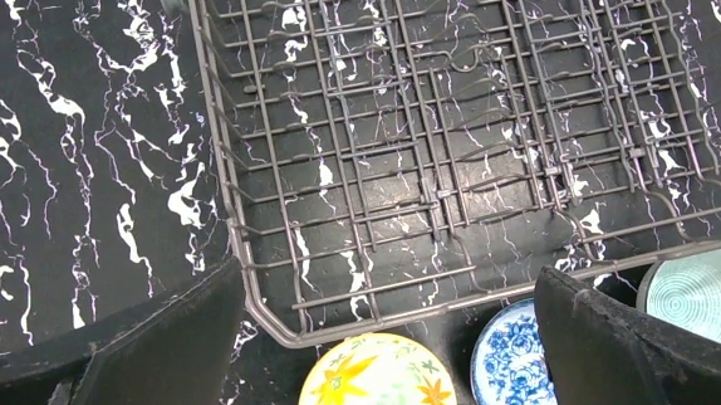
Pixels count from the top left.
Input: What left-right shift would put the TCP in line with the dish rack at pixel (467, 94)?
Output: Right 7.0cm.
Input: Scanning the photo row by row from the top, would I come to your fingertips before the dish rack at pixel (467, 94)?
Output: No.
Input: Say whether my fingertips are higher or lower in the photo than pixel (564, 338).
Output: Higher.
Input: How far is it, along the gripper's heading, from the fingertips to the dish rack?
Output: Approx. 29.6cm.
